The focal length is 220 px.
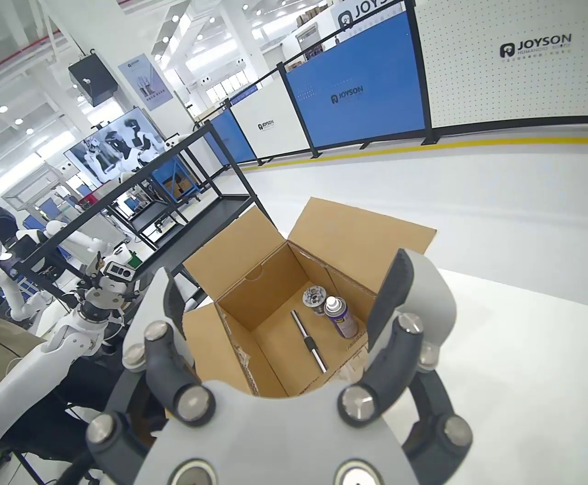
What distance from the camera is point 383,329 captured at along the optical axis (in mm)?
81

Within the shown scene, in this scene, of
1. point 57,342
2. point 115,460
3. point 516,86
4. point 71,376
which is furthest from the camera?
point 516,86

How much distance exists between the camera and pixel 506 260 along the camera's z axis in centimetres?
101.5

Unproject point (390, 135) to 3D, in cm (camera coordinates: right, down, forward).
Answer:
(107.2, -114.2, 229.0)

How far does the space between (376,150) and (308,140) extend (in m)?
0.901

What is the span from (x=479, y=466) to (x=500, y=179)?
1.753 m

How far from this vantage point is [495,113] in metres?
1.579

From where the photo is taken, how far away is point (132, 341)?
0.078m

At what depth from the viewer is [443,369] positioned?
35.5cm

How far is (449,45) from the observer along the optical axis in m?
1.458

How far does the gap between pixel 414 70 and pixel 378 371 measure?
2.417m

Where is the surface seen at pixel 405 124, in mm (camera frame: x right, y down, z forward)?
(1152, -1173, 2121)

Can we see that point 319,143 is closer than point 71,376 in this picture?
No

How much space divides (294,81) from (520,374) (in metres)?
2.918

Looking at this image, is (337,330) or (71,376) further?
(71,376)

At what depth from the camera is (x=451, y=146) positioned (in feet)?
6.104

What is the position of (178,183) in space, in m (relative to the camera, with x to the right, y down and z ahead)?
(-1.502, -0.772, 2.894)

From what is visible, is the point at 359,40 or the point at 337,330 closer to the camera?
the point at 337,330

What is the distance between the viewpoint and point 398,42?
1.631 meters

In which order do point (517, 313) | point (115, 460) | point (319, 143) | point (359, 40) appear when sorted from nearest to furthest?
point (115, 460) → point (517, 313) → point (359, 40) → point (319, 143)

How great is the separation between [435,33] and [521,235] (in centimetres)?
156.0

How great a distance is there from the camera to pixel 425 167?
1807 millimetres

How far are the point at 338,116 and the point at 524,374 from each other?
8.783 feet
